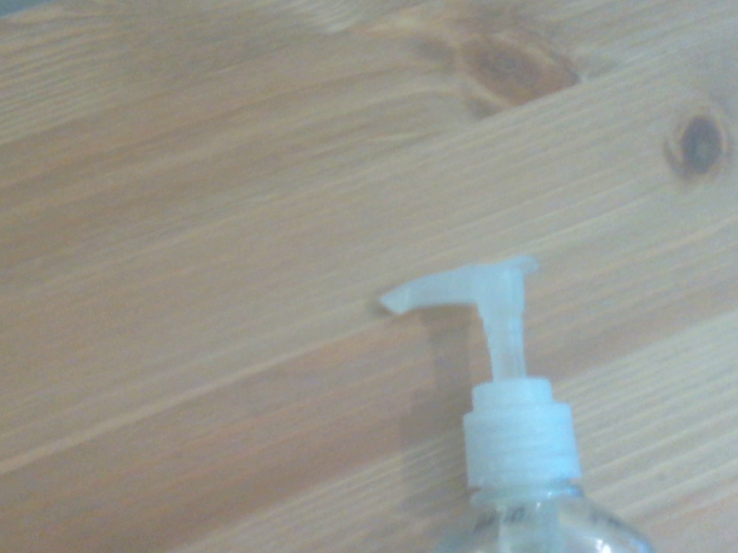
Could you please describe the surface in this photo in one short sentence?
It is a light brown wooden surface with visible grain and a couple of dark knots.
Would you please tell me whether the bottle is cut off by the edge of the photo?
Yes, at the bottom edge.
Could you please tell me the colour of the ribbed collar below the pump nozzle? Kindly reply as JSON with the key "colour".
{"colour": "white"}
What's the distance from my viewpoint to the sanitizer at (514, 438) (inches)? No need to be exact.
8
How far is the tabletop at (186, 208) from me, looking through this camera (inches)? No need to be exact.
10
